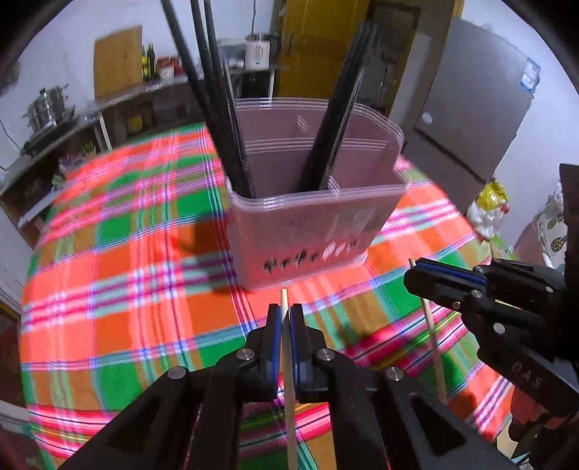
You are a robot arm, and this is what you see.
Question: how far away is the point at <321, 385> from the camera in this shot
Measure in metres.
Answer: 0.07

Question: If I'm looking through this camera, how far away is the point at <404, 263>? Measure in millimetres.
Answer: 247

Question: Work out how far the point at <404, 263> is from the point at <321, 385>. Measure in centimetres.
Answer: 23

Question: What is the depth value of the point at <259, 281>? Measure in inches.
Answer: 8

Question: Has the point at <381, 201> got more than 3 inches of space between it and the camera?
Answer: yep

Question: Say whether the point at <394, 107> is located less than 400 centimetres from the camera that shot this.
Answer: yep

